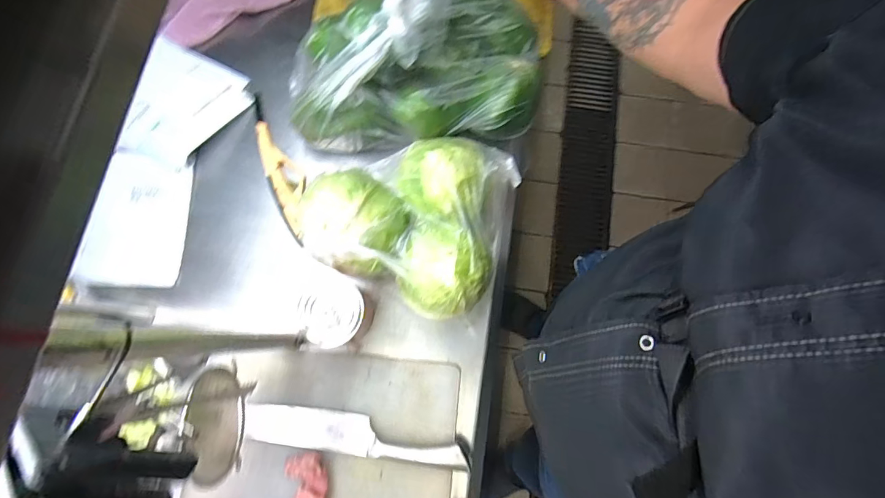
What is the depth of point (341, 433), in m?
0.56
